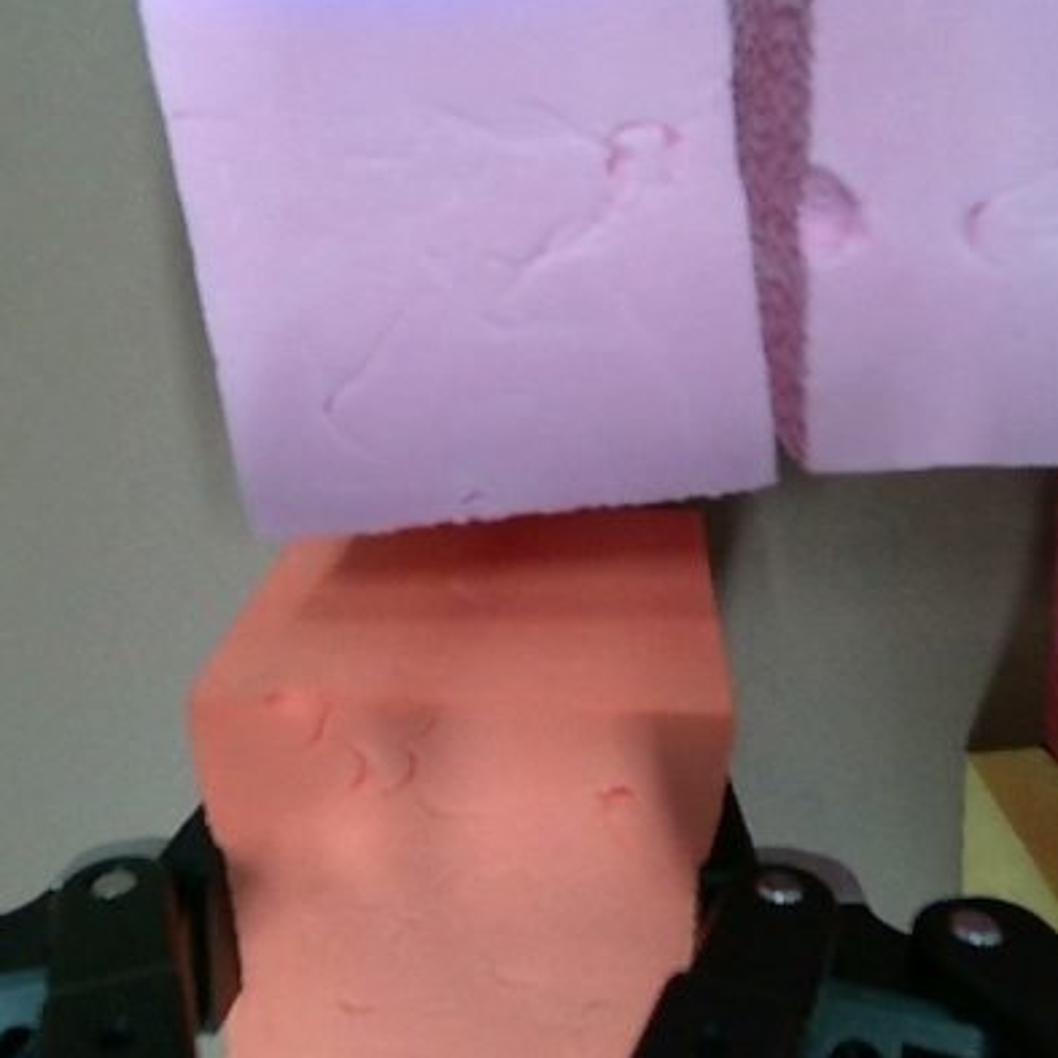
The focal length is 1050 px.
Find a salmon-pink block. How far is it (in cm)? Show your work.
Pixel: (464, 725)
Edges: (209, 814), (724, 780)
Size in pixels = √((724 - 209)² + (814 - 780)²) = 516 px
True size ≈ 6.0 cm
Depth = focal length · true size / size in pixels = 1050 · 6.0 / 516 = 12.2 cm
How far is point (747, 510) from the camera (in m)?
0.18
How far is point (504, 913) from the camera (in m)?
0.12
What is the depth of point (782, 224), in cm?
11.3
